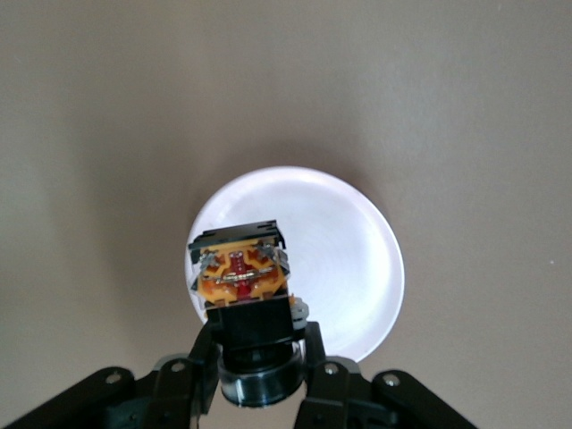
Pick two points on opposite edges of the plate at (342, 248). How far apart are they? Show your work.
Real span ≈ 17.3 cm
Opposite edges: (231, 182), (397, 316)
Span in the image = √((397 - 231)² + (316 - 182)²) = 213 px
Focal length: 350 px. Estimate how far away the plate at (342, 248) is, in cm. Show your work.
Distance from the camera = focal length · real span / span in the image = 350 · 17.3 / 213 = 28.4 cm
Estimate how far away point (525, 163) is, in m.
0.26
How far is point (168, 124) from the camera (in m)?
0.30
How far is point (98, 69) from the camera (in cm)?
30.1
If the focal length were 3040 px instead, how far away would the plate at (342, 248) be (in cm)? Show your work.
Distance from the camera = focal length · real span / span in the image = 3040 · 17.3 / 213 = 246.9 cm
